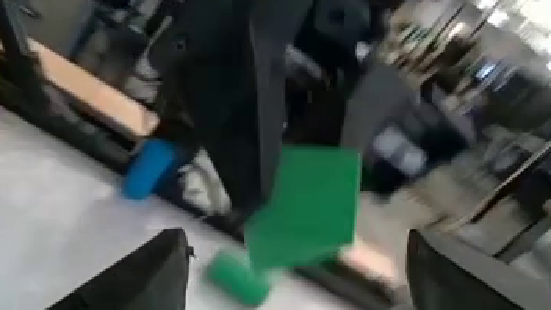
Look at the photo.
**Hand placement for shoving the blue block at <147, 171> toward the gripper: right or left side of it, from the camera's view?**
left

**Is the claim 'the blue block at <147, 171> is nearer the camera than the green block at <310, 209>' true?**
no

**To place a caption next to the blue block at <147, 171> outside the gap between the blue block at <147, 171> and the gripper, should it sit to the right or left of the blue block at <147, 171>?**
left

